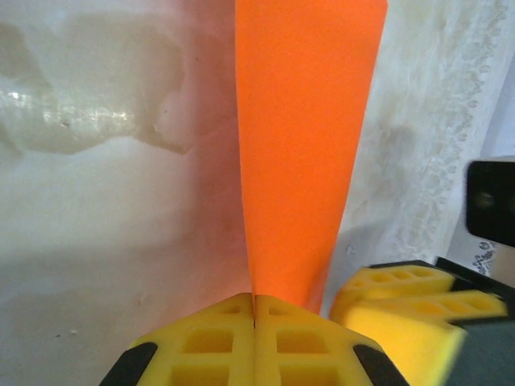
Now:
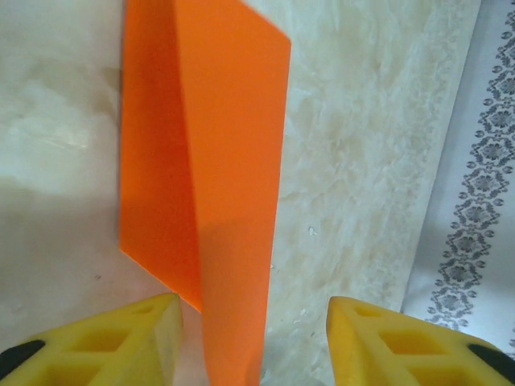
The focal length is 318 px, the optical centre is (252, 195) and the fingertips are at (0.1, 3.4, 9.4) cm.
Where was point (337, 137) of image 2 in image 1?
[388, 126]
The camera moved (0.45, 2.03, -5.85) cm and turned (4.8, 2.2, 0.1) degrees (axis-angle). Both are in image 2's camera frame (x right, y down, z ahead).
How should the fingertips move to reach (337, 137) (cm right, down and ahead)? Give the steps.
In image 1: (388, 126)
Lens distortion: small
Without the rotation = (388, 126) rotated by (-4.8, -2.2, -0.1) degrees = (372, 154)
Parallax in x = 372 − 337 = 35 px
Pixels from centre = 372 − 252 = 120 px
Depth = (focal length × move right − pixels from centre × move ahead) ÷ parallax = (318 × 0.45 − 120 × (-5.85)) ÷ 35 = (143.1 − (-702)) ÷ 35 = 845.1 ÷ 35 = 24.1 cm
Right of the camera = (x − centre x) × depth ÷ focal length = (337 − 252) × 24.1 ÷ 318 = 6.4 cm
Down from the camera = (y − centre y) × depth ÷ focal length = (137 − 195) × 24.1 ÷ 318 = -4.4 cm
From the fingertips = (right, down, depth) − fingertips = (6.4, -4.4, 24.1) − (0.1, 3.4, 9.4) = (6.3, -7.8, 14.7) cm
Would the fingertips close on that exact spot? no
